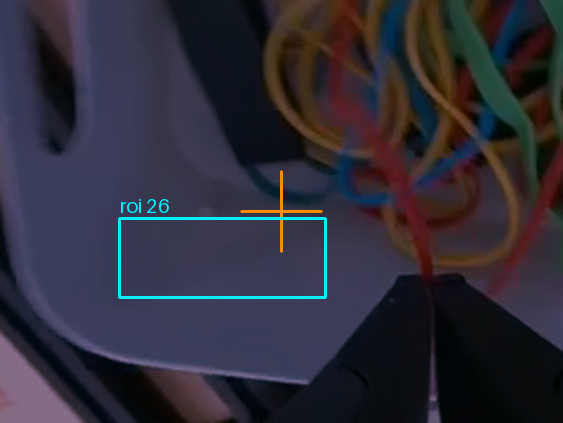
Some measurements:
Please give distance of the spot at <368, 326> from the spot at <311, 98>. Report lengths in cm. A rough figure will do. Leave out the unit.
11
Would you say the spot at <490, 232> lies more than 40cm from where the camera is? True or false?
false
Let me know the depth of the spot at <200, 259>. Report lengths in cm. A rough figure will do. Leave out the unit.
18
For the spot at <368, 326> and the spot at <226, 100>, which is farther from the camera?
spot at <226, 100>
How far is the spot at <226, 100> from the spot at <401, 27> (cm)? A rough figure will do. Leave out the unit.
5
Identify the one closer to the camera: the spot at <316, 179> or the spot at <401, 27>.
spot at <401, 27>
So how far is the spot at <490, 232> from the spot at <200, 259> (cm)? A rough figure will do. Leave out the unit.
8
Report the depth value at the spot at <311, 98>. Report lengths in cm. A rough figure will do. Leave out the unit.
18
